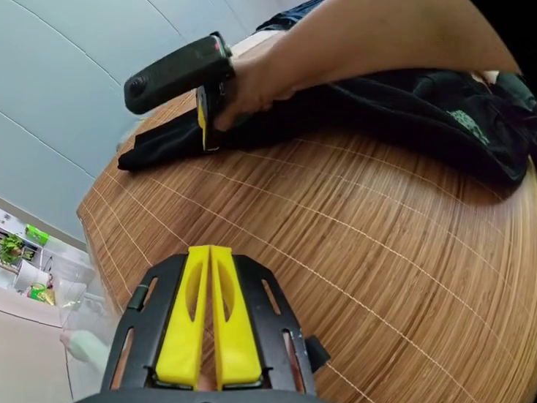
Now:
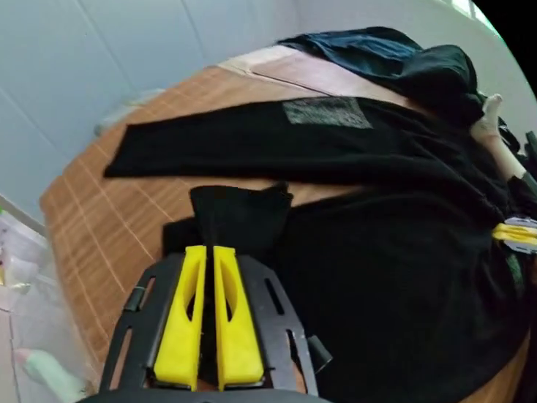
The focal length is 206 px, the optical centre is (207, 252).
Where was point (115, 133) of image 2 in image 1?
[130, 143]
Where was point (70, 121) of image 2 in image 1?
[91, 147]
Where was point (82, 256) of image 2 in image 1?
[116, 241]
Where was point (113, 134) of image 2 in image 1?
[128, 145]
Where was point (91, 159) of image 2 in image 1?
[115, 168]
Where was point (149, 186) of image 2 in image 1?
[164, 174]
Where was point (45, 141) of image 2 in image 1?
[72, 168]
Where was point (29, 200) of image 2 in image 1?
[67, 222]
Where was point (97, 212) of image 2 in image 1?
[125, 205]
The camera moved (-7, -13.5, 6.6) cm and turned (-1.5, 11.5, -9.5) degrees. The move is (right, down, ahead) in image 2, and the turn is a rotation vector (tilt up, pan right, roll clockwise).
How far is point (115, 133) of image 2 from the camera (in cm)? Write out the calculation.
Same point in image 1: (130, 143)
Lens distortion: too large to triangulate
Estimated depth ≈ 79.2 cm
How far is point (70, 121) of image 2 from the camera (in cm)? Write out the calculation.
Same point in image 1: (91, 147)
Lens distortion: too large to triangulate
Estimated depth ≈ 128.6 cm
